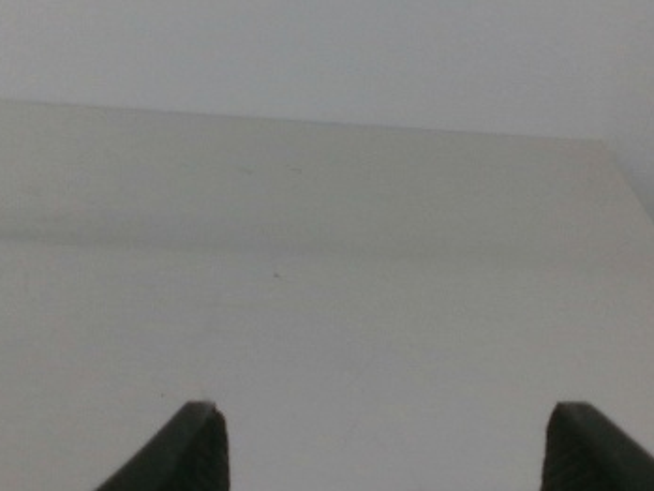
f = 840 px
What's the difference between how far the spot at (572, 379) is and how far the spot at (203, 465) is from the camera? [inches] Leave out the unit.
11
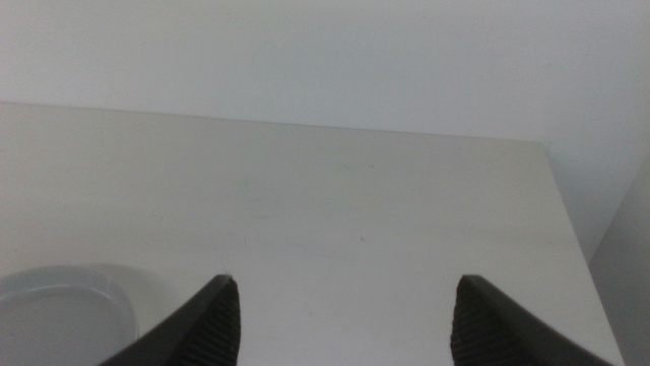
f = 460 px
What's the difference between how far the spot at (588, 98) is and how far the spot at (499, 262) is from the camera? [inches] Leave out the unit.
5
